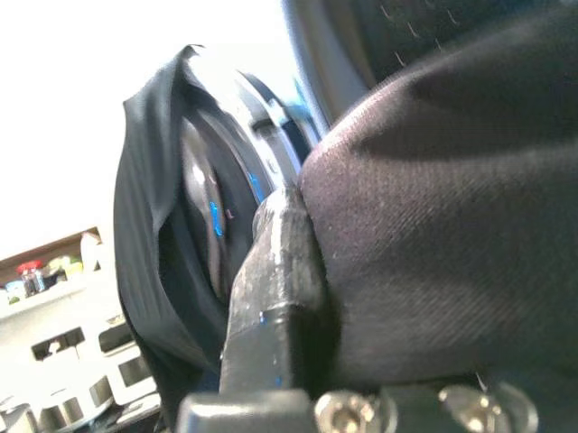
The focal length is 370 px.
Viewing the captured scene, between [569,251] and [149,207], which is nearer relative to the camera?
[569,251]

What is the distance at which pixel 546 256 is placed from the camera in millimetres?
68

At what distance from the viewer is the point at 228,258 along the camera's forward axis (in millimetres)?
358

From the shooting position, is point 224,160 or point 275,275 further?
point 224,160

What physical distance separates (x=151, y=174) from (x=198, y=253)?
98 millimetres

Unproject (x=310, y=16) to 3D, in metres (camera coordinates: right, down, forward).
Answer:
(0.018, -0.163, 0.304)

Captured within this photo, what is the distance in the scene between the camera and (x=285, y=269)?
6.0 cm

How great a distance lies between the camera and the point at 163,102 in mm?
373

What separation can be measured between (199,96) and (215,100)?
2.1 cm

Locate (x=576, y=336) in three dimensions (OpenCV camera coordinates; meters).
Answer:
(0.051, 0.022, 0.065)

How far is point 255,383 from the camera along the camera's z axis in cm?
6.6

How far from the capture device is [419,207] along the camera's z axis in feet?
0.19

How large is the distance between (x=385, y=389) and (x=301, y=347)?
0.050 ft

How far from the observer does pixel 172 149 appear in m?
0.38

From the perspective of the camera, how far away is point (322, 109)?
0.32 meters

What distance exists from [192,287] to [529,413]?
34.0 cm

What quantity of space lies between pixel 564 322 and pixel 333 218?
0.151 feet

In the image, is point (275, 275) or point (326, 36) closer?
point (275, 275)

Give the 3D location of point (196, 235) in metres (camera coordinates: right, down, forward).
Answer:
(-0.093, 0.024, 0.367)

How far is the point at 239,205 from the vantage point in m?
0.36

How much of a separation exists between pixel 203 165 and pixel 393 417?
33.3 centimetres
